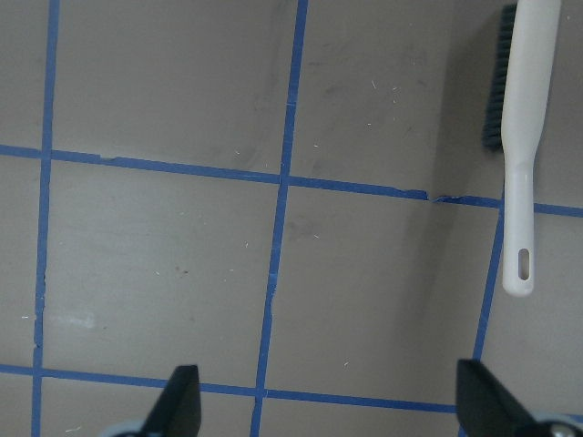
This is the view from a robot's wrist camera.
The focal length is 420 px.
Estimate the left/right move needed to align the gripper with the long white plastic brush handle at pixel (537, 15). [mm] right 200 mm
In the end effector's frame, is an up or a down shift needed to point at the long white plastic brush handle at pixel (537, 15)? up
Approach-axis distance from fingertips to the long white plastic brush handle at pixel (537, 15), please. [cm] 23.4 cm
